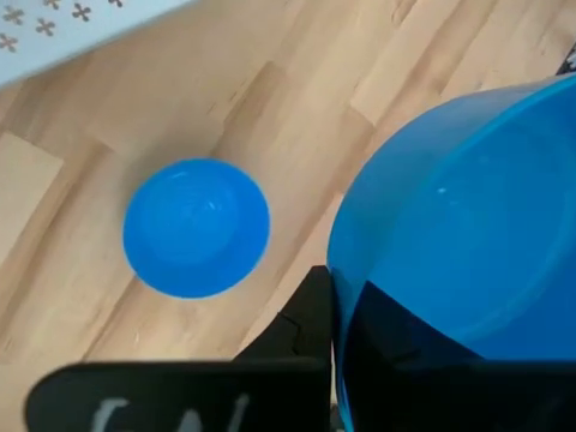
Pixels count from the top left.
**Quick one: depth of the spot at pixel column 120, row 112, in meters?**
0.31 meters

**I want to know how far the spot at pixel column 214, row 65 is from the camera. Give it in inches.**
13 inches

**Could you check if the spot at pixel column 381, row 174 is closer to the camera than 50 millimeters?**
no

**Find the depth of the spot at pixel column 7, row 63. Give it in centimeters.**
17 centimeters

